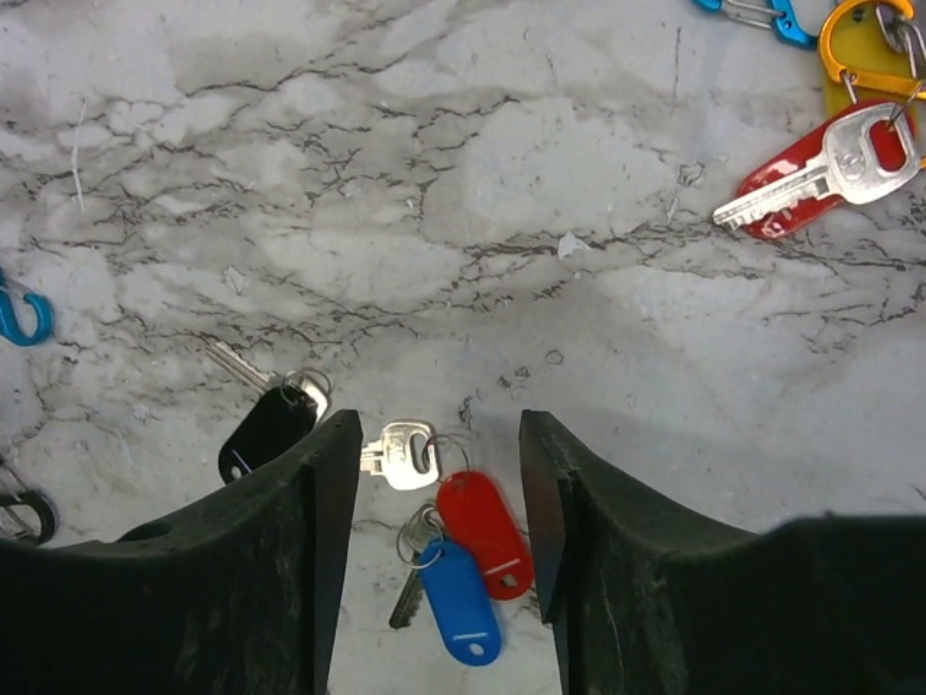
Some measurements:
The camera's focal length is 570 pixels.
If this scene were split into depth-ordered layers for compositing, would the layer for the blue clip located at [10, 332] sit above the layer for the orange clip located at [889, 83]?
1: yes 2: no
2
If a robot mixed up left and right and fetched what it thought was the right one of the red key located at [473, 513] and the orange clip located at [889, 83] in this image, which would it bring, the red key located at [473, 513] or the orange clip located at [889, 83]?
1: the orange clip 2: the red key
2
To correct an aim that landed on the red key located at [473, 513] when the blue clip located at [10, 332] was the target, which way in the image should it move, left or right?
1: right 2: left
2
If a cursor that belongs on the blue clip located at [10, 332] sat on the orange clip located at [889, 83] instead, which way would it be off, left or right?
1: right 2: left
1
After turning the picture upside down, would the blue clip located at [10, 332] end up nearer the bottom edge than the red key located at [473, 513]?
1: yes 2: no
1
